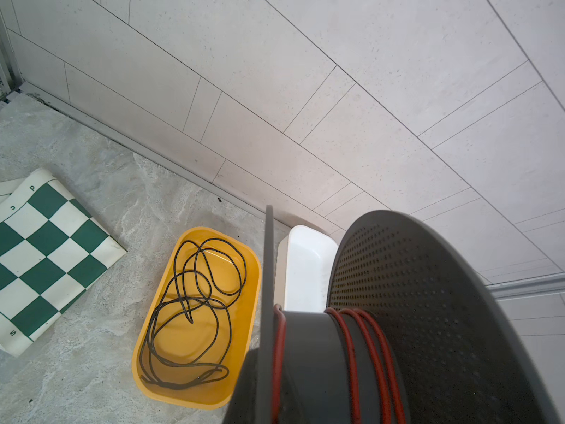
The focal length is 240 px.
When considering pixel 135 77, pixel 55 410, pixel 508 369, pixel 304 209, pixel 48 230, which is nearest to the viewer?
pixel 508 369

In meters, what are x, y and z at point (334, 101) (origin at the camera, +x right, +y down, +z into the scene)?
(0.077, -0.159, 0.385)

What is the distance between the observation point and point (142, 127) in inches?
18.21

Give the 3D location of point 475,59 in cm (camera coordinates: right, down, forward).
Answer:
(23.4, -17.3, 32.6)

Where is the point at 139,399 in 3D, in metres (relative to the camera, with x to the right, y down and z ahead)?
(-0.208, 0.255, 0.311)

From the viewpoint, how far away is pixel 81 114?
1.432ft

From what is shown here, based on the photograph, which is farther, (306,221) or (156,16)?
(306,221)

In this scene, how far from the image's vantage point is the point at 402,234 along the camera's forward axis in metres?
0.11

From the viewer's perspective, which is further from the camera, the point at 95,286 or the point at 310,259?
the point at 310,259

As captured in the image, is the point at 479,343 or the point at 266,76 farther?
the point at 266,76

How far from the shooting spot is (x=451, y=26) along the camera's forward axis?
305 mm

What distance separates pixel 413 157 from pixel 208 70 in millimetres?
370

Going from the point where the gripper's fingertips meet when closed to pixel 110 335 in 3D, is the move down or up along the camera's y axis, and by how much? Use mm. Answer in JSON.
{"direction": "down", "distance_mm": 116}

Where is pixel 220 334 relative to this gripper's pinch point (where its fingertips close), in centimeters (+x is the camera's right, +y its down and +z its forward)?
(-10.2, 15.1, 31.6)

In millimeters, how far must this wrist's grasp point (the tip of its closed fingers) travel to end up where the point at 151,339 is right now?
334

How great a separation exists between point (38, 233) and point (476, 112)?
0.65 metres

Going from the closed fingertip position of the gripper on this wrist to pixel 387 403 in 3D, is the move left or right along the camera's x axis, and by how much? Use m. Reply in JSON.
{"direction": "right", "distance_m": 0.051}

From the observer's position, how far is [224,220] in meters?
0.51

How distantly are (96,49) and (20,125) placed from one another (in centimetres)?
17.8

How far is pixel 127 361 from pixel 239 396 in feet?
1.22

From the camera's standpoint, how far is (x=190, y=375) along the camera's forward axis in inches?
13.95

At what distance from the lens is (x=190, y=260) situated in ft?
1.40

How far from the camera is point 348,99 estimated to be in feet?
1.25

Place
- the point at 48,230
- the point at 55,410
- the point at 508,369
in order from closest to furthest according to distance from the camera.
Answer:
1. the point at 508,369
2. the point at 55,410
3. the point at 48,230

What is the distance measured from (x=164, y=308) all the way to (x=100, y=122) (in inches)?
14.99

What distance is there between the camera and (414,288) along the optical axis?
10.0 centimetres

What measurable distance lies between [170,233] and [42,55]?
0.35m
